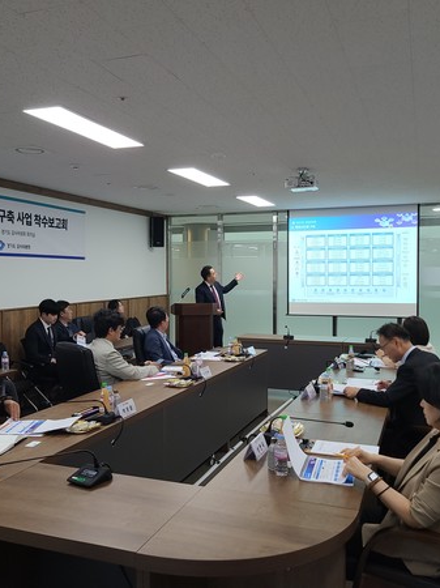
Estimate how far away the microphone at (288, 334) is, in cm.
792.3
